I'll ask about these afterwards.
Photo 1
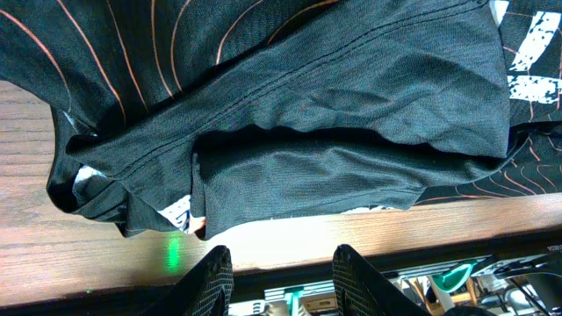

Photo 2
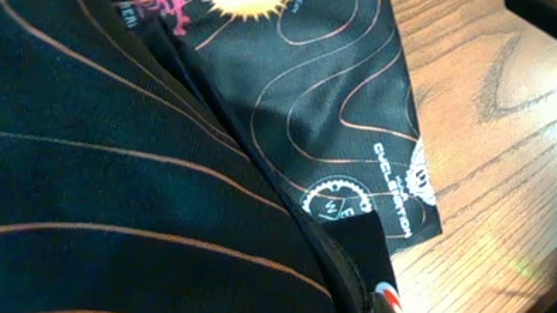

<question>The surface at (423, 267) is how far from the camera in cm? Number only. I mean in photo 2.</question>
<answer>27</answer>
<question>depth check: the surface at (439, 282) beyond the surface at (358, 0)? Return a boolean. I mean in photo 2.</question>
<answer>true</answer>
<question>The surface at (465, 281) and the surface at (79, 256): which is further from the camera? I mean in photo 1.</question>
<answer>surface at (465, 281)</answer>
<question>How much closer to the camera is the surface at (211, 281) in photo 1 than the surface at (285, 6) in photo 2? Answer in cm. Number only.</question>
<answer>13</answer>
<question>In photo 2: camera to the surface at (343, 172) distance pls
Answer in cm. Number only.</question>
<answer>23</answer>
